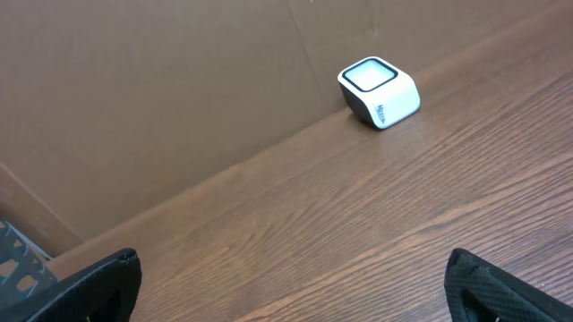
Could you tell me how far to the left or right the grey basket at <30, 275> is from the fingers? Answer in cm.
22.4 cm left.
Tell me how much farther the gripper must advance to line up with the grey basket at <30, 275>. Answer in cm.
The grey basket at <30, 275>: 11.0 cm.
